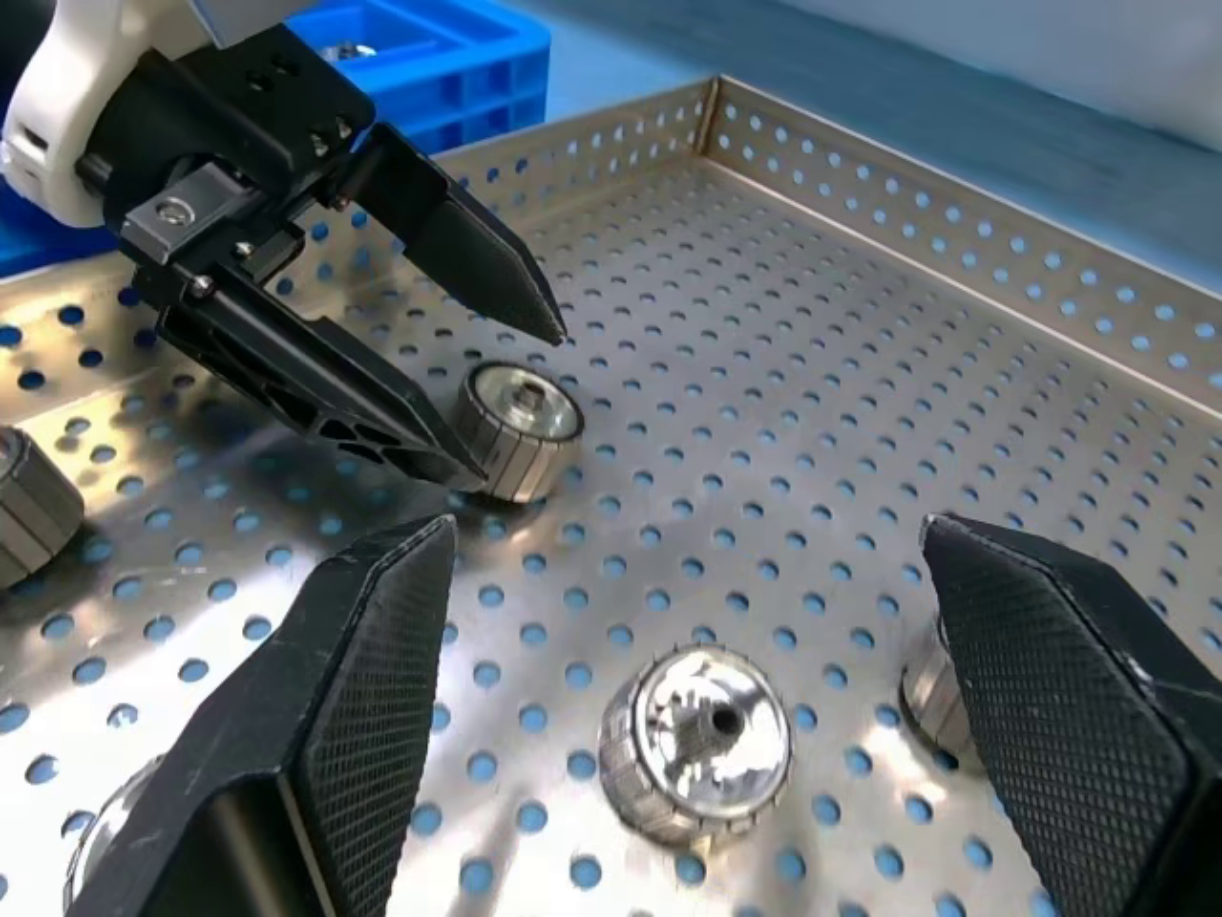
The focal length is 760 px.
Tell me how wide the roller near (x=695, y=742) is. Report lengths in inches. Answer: 1.6 inches
